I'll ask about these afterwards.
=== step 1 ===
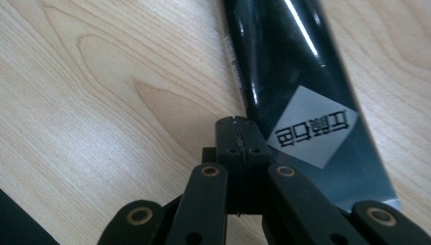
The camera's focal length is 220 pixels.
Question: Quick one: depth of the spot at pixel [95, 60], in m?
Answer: From where the picture was taken, the spot at pixel [95, 60] is about 0.124 metres away.

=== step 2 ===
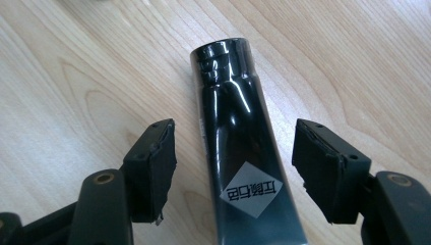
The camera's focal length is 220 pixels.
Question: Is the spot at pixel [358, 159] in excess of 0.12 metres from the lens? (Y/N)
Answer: N

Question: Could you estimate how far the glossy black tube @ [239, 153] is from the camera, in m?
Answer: The camera is separated from the glossy black tube @ [239, 153] by 0.132 metres.

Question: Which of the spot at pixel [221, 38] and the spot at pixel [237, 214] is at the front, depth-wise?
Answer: For the spot at pixel [221, 38] versus the spot at pixel [237, 214], closer to the camera is the spot at pixel [237, 214].

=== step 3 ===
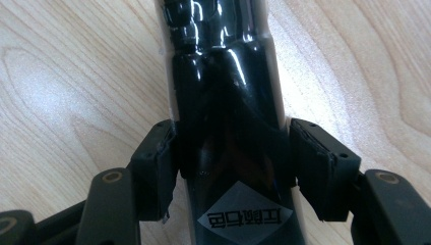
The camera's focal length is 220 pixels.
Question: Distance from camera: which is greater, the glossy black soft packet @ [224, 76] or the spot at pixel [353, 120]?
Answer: Out of the glossy black soft packet @ [224, 76] and the spot at pixel [353, 120], the one further from the camera is the spot at pixel [353, 120].

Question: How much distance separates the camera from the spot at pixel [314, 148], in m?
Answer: The spot at pixel [314, 148] sits 0.073 metres from the camera.

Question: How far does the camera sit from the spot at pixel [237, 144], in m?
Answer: The spot at pixel [237, 144] appears at a camera distance of 0.071 metres.

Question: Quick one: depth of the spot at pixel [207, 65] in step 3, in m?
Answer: The range from the camera to the spot at pixel [207, 65] in step 3 is 0.067 metres.

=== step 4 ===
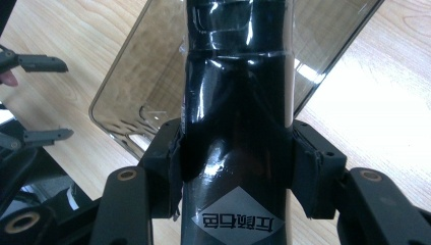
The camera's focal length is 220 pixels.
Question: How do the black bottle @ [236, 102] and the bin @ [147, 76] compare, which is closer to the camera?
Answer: In the comparison between the black bottle @ [236, 102] and the bin @ [147, 76], the closer to the camera is the black bottle.

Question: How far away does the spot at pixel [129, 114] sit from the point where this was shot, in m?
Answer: The depth of the spot at pixel [129, 114] is 0.260 metres.

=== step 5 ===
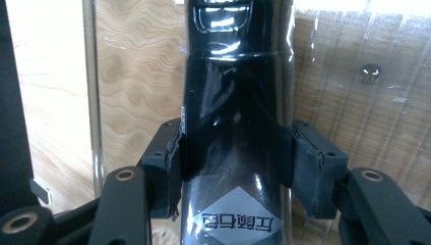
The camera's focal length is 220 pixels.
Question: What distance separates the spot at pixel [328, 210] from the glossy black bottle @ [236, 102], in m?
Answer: The straight-line distance between the spot at pixel [328, 210] and the glossy black bottle @ [236, 102] is 0.048 metres.

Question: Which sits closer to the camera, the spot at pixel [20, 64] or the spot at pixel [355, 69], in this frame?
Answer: Looking at the spot at pixel [20, 64] and the spot at pixel [355, 69], what sits nearer the lens is the spot at pixel [355, 69].

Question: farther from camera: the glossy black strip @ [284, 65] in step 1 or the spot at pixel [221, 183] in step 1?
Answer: Of the glossy black strip @ [284, 65] in step 1 and the spot at pixel [221, 183] in step 1, the one sitting further away is the glossy black strip @ [284, 65] in step 1.

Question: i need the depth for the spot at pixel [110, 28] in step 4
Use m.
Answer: Seen from the camera, the spot at pixel [110, 28] in step 4 lies at a depth of 0.290 metres.

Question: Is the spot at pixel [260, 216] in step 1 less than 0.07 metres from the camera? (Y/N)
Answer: N

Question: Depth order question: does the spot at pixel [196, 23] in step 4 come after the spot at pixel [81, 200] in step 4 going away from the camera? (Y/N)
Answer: N

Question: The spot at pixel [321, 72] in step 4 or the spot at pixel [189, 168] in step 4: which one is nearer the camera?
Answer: Of the spot at pixel [189, 168] in step 4 and the spot at pixel [321, 72] in step 4, the one nearer the lens is the spot at pixel [189, 168] in step 4.

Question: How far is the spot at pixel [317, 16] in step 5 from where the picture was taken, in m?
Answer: The range from the camera to the spot at pixel [317, 16] in step 5 is 0.099 metres.

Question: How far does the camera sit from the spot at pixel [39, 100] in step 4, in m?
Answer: The z-distance from the camera to the spot at pixel [39, 100] in step 4 is 0.333 metres.

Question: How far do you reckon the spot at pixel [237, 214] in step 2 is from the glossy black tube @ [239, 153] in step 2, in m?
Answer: The estimated distance from the glossy black tube @ [239, 153] in step 2 to the spot at pixel [237, 214] in step 2 is 0.040 metres.

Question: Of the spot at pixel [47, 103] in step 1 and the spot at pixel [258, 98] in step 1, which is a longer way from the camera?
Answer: For the spot at pixel [47, 103] in step 1 versus the spot at pixel [258, 98] in step 1, the deeper object is the spot at pixel [47, 103] in step 1.

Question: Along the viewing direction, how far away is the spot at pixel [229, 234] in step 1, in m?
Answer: The depth of the spot at pixel [229, 234] in step 1 is 0.121 metres.

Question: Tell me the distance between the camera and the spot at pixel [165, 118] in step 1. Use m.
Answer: From where the picture was taken, the spot at pixel [165, 118] in step 1 is about 0.121 metres away.

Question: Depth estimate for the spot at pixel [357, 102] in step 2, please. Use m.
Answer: From the look of it, the spot at pixel [357, 102] in step 2 is 0.163 metres from the camera.

